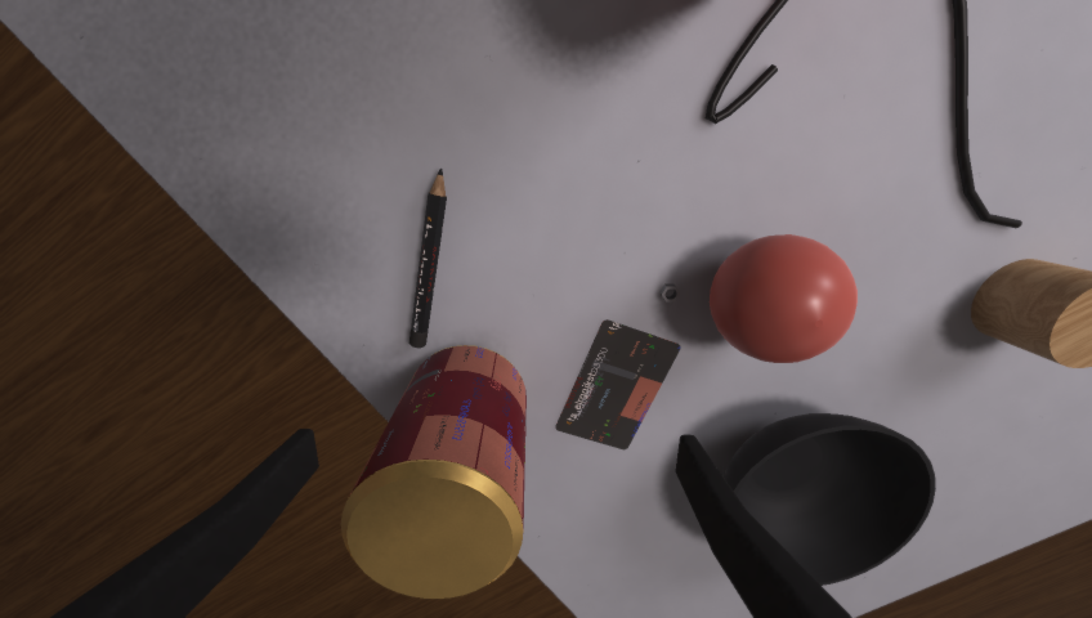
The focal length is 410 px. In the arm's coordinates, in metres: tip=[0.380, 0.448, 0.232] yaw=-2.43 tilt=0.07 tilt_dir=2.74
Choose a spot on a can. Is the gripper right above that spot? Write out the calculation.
Can: at (444, 479)
Going straight down, the gripper lands at: (515, 299)
Offset right in the image: about -0.022 m
Offset up in the image: about -0.034 m
Image right, in the arm's axes = (cos(yaw), sin(yaw)) = (cos(-2.43), sin(-2.43)) = (-0.757, -0.653)
Image up, in the arm's axes = (-sin(yaw), cos(yaw)) = (0.653, -0.757)
Move = offset right * image right + offset up * image up = -0.022 * (-0.757, -0.653) + (-0.034) * (0.653, -0.757) = (-0.006, 0.040) m
New position = tip + move = (0.380, 0.448) + (-0.006, 0.040) = (0.374, 0.488) m
Distance to move = sqrt((-0.006)^2 + 0.040^2) = 0.040 m
Lined up (within 0.02 m)? 0.040 >= 0.02, so no
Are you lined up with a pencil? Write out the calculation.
Pencil: at (428, 262)
Going straight down, the gripper lands at: (515, 299)
Offset right in the image: about -0.047 m
Offset up in the image: about 0.025 m
Image right, in the arm's axes = (cos(yaw), sin(yaw)) = (cos(-2.43), sin(-2.43)) = (-0.757, -0.653)
Image up, in the arm's axes = (-sin(yaw), cos(yaw)) = (0.653, -0.757)
Move = offset right * image right + offset up * image up = -0.047 * (-0.757, -0.653) + 0.025 * (0.653, -0.757) = (0.052, 0.012) m
New position = tip + move = (0.380, 0.448) + (0.052, 0.012) = (0.432, 0.460) m
Distance to move = sqrt(0.052^2 + 0.012^2) = 0.053 m
Lined up (within 0.02 m)? 0.053 >= 0.02, so no
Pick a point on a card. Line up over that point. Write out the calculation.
Card: at (617, 385)
Going straight down, the gripper lands at: (515, 299)
Offset right in the image: about 0.066 m
Offset up in the image: about -0.058 m
Image right, in the arm's axes = (cos(yaw), sin(yaw)) = (cos(-2.43), sin(-2.43)) = (-0.757, -0.653)
Image up, in the arm's axes = (-sin(yaw), cos(yaw)) = (0.653, -0.757)
Move = offset right * image right + offset up * image up = 0.066 * (-0.757, -0.653) + (-0.058) * (0.653, -0.757) = (-0.088, 0.001) m
New position = tip + move = (0.380, 0.448) + (-0.088, 0.001) = (0.292, 0.449) m
Distance to move = sqrt((-0.088)^2 + 0.001^2) = 0.088 m
Already lined up (within 0.02 m)? 0.088 >= 0.02, so no
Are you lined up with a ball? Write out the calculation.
Ball: at (783, 299)
Going straight down, the gripper lands at: (515, 299)
Offset right in the image: about 0.123 m
Offset up in the image: about 0.023 m
Image right, in the arm's axes = (cos(yaw), sin(yaw)) = (cos(-2.43), sin(-2.43)) = (-0.757, -0.653)
Image up, in the arm's axes = (-sin(yaw), cos(yaw)) = (0.653, -0.757)
Move = offset right * image right + offset up * image up = 0.123 * (-0.757, -0.653) + 0.023 * (0.653, -0.757) = (-0.078, -0.098) m
New position = tip + move = (0.380, 0.448) + (-0.078, -0.098) = (0.302, 0.350) m
Distance to move = sqrt((-0.078)^2 + (-0.098)^2) = 0.125 m
Lined up (within 0.02 m)? 0.125 >= 0.02, so no
